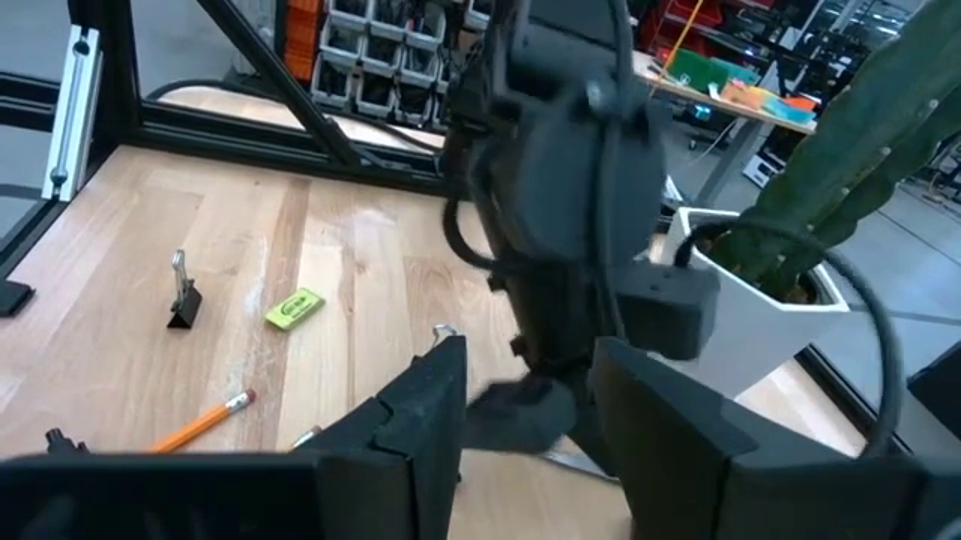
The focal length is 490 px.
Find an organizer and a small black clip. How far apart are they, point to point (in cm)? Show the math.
Organizer: at (328, 68), depth: about 199.9 cm
Small black clip: at (188, 300), depth: about 34.3 cm
Offset across the image: about 96.6 cm
Depth offset = 199.9 - 34.3 = 165.6 cm
Total distance = sqrt(offset across the image^2 + depth offset^2) = sqrt(96.6^2 + 165.6^2) = 191.7 cm
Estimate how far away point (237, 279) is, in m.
0.388
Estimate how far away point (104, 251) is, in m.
0.369
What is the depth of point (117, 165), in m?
0.453
